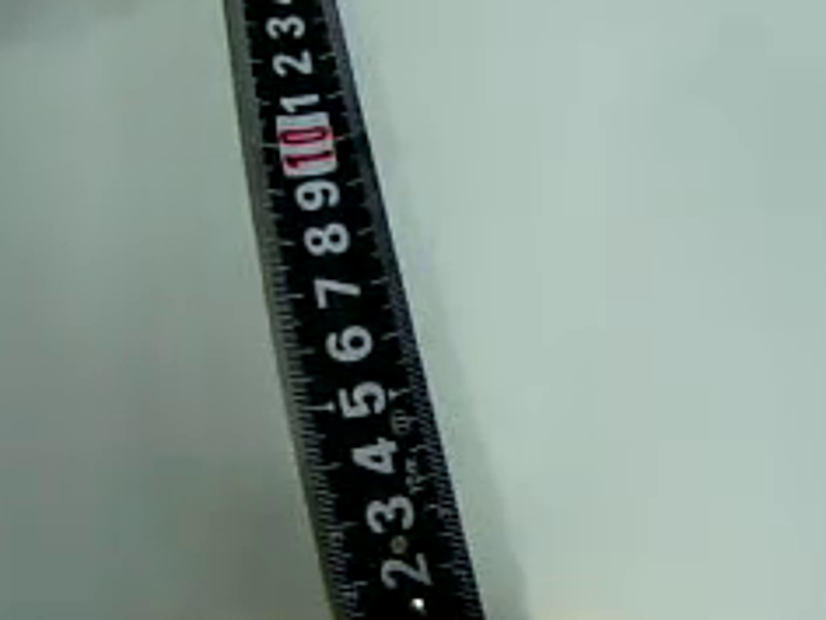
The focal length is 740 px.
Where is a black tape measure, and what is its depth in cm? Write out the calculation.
Location: (365, 429)
Opposite edges: (266, 274), (391, 243)
Span in pixels = √((391 - 266)² + (274 - 243)²) = 129 px
Actual span ≈ 2.2 cm
Distance from the camera = focal length × actual span / span in pixels = 740 × 2.2 / 129 = 12.6 cm
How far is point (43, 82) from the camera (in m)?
0.156
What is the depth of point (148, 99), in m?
0.153
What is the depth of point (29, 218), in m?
0.148
